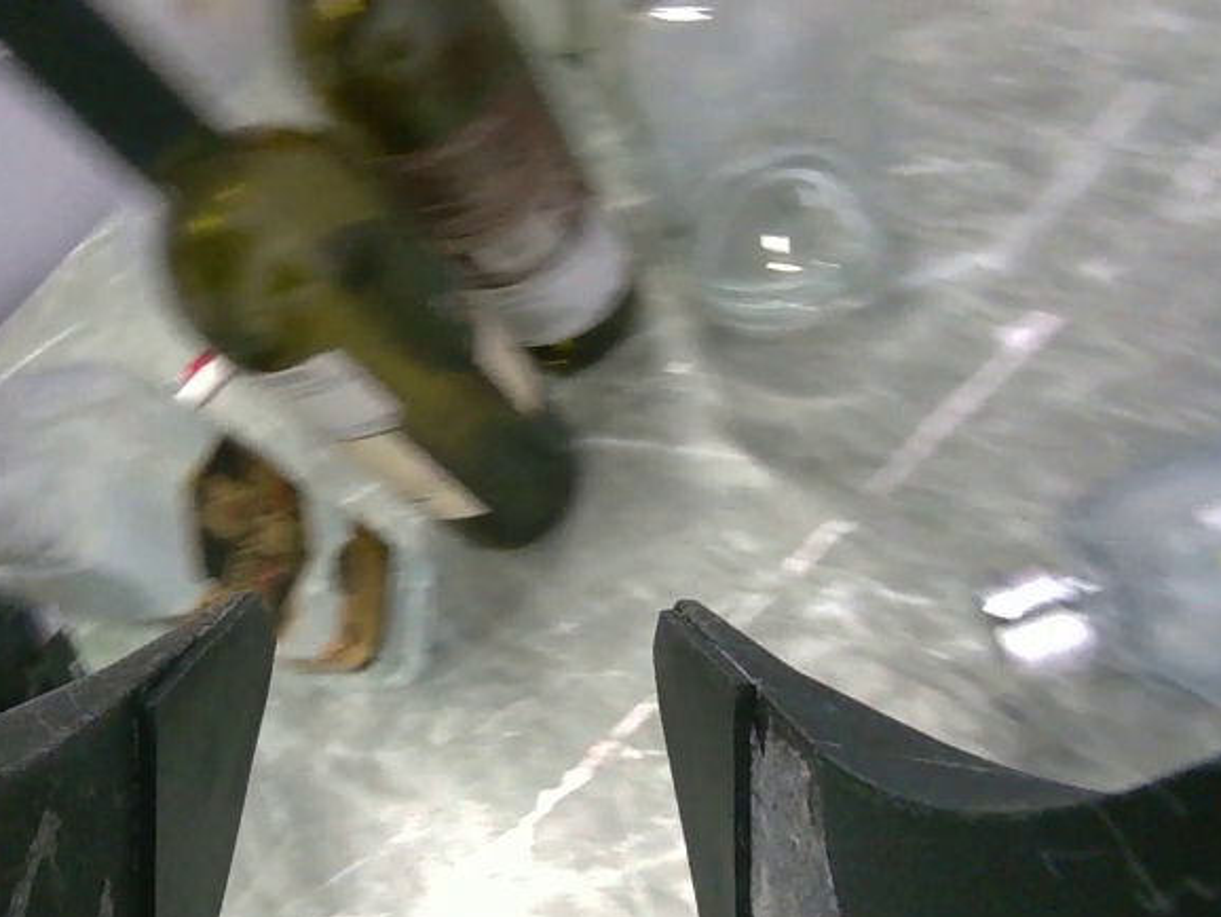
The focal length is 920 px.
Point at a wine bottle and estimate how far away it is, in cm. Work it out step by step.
Position in the image: (315, 290)
Endpoints: (186, 313), (353, 163)
Size in the image = √((353 − 186)² + (313 − 163)²) = 224 px
Physical size ≈ 6.2 cm
Distance = focal length × physical size / size in the image = 920 × 6.2 / 224 = 25.5 cm
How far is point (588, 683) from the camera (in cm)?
37.6
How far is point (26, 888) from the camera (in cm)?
7.5
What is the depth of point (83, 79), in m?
0.196
